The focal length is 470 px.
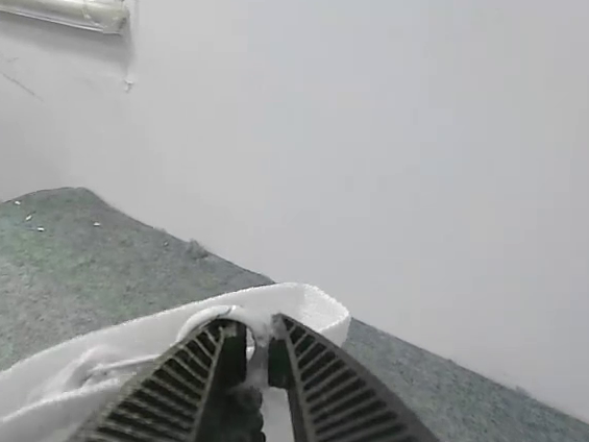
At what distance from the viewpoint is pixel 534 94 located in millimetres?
397

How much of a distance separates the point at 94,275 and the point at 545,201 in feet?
1.610

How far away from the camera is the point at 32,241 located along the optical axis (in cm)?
61.2

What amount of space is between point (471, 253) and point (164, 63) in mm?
418

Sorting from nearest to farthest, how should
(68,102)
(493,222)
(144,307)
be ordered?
(493,222) → (144,307) → (68,102)

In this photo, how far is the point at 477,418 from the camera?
0.436 m

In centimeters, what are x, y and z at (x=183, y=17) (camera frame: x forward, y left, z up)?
(54.4, 12.7, 23.4)

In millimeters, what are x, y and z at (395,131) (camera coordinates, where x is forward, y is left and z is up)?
(465, -100, 88)

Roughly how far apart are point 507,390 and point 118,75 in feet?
1.938

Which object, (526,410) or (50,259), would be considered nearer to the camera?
(526,410)

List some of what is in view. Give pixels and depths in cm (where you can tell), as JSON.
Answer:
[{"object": "white wall", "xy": [370, 131], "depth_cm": 47.8}, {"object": "pouch", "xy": [111, 361]}]

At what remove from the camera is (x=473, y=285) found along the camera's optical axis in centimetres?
47.4

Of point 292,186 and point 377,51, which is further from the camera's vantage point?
point 292,186

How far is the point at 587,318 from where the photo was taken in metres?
0.431

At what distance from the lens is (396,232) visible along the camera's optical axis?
0.497m

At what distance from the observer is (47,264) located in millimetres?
570

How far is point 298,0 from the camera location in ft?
1.558

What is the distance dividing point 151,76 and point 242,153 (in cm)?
15.6
